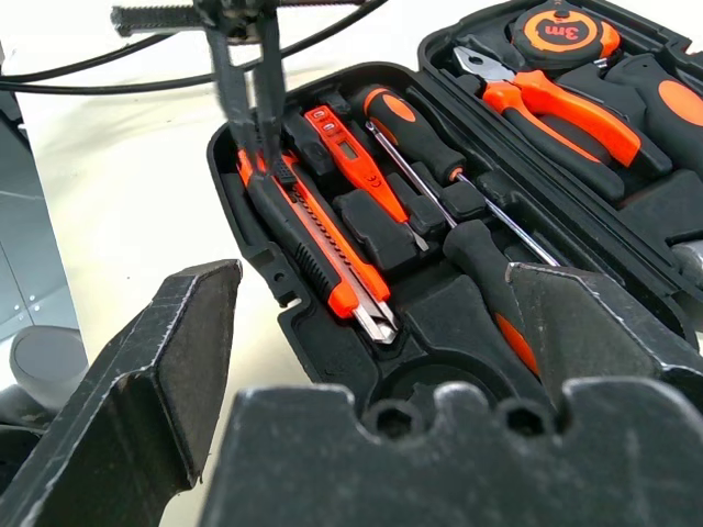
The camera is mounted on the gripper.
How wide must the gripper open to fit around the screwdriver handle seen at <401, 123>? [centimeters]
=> approximately 2.3 centimeters
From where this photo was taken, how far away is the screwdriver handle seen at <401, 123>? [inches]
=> approximately 10.0 inches
